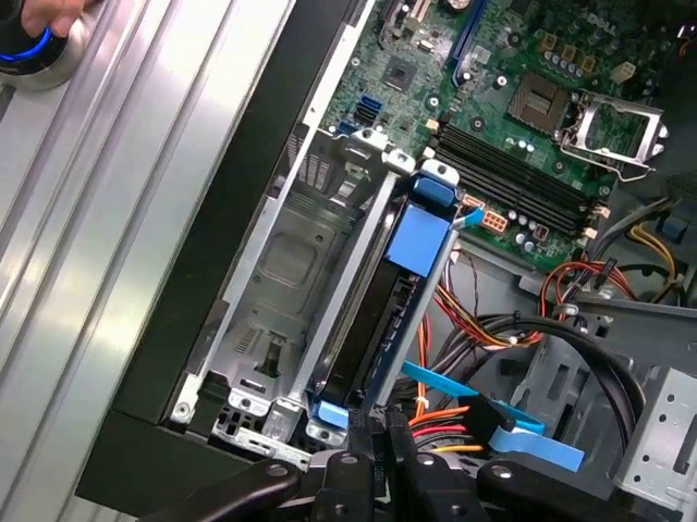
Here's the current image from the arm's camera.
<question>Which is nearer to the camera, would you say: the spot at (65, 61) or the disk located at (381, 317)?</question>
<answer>The disk located at (381, 317).</answer>
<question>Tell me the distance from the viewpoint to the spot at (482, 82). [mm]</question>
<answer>Approx. 338 mm.</answer>
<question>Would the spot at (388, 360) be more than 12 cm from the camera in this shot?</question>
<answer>Yes.</answer>
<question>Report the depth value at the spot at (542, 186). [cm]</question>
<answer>Approx. 33.8 cm.</answer>
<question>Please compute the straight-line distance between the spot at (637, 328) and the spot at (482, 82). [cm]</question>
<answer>Approx. 21.2 cm.</answer>
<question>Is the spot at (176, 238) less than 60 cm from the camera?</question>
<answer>Yes.</answer>
